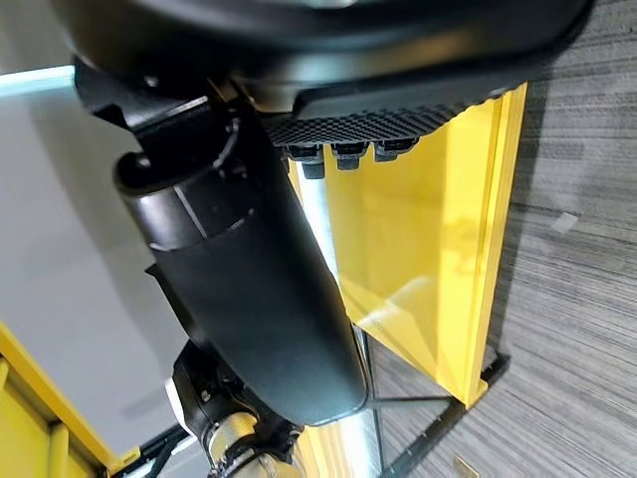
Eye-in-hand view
Prompt: How far does the camera sit from pixel 446,409? Roughly is fine.
Response: Around 771 mm

Prompt: More than 200 mm between the camera and pixel 267,114? Answer yes or no.
Response: No

Prompt: Is pixel 271,119 set back farther from the camera than pixel 309,39? Answer yes or no.
Response: Yes

Prompt: Tell me the distance from the viewpoint to pixel 561,259. Roughly is fine.
Response: Around 631 mm

Prompt: How far is pixel 334,115 from where the picture was taken? Roughly is fine.
Response: Around 68 mm

Prompt: At what distance from the camera does pixel 531,305 appear? Roughly is fine.
Response: Around 726 mm

